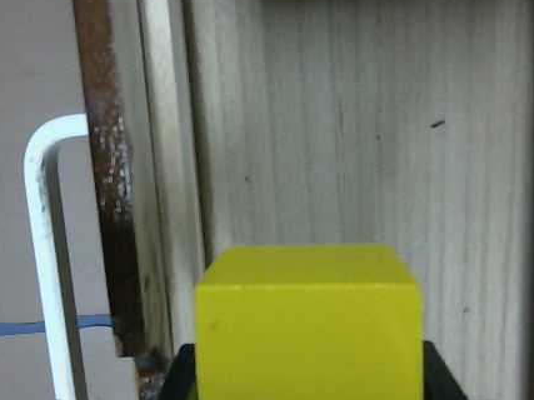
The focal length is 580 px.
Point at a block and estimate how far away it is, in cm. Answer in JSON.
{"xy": [309, 330], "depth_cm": 12.5}
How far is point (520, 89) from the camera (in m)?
0.22
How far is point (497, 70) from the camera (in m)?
0.21
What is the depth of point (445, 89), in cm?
21.7
